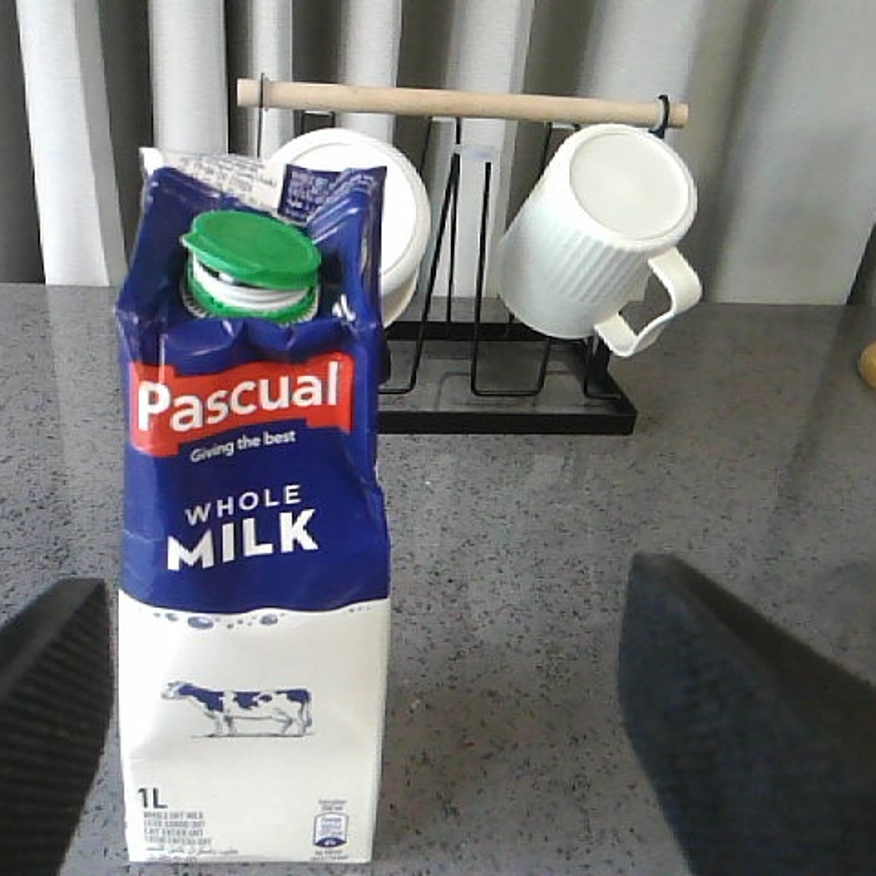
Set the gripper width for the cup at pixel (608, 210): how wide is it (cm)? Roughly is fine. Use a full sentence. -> A gripper closing on the cup at pixel (608, 210) needs an opening of about 10 cm.
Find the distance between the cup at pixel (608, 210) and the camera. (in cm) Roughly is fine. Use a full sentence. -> The range from the camera to the cup at pixel (608, 210) is 43 cm.
